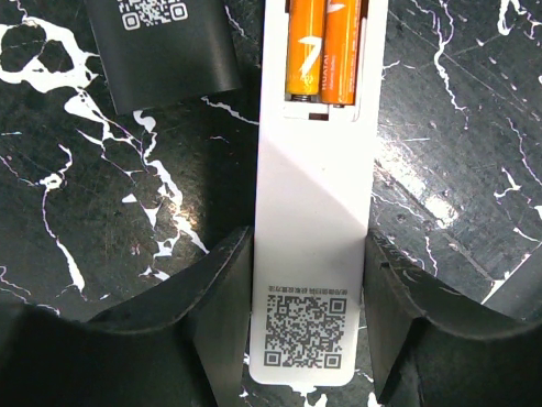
> Suppose the white remote control at (x=313, y=200) was accidentally set down in the black slab at (x=157, y=8)'s spot. To return it, should it go right or left in this view?
Right.
> Which has less clearance from the photo's bottom edge, the white remote control at (x=313, y=200) or the black slab at (x=157, y=8)?
The white remote control.
> Drawing a vertical line through the black slab at (x=157, y=8), how many of the white remote control at (x=313, y=200) and the black slab at (x=157, y=8) lie strictly to its left in the picture: one or none?
None.
> If rows were numbered upward starting from the bottom edge, which of the black slab at (x=157, y=8) or the white remote control at (x=313, y=200) would be in a higher-numbered row?
The black slab.
